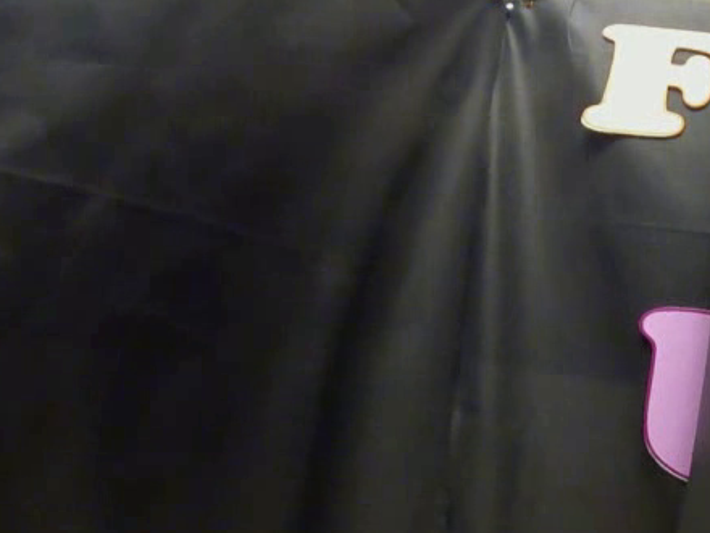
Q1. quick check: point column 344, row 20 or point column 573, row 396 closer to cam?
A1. Point column 344, row 20.

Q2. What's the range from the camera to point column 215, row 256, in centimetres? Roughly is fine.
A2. Roughly 47 cm.

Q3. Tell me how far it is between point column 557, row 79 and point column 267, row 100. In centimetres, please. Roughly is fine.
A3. Roughly 63 cm.

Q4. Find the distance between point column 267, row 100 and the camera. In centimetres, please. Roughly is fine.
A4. Roughly 49 cm.

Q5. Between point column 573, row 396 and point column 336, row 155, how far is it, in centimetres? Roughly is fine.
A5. Roughly 54 cm.

